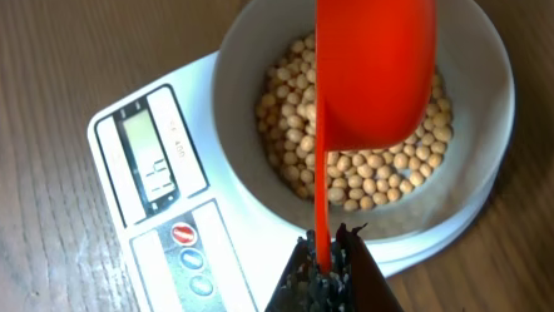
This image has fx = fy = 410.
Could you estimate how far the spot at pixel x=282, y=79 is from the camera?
~7.6 in
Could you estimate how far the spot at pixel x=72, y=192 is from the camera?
~10.4 in
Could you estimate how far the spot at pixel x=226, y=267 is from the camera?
~8.6 in
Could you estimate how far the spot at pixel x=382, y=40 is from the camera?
~3.6 in
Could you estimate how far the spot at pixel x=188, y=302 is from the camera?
~8.8 in
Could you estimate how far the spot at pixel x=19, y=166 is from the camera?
~10.8 in
